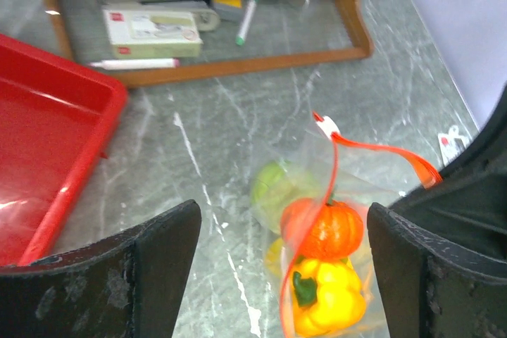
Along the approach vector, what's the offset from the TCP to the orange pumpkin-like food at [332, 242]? 4.1 cm along the approach axis.
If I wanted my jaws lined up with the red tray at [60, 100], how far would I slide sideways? Just about 29.3 cm left.
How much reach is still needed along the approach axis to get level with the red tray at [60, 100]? 22.5 cm.
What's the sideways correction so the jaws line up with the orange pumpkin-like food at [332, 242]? Just about 3.9 cm right.
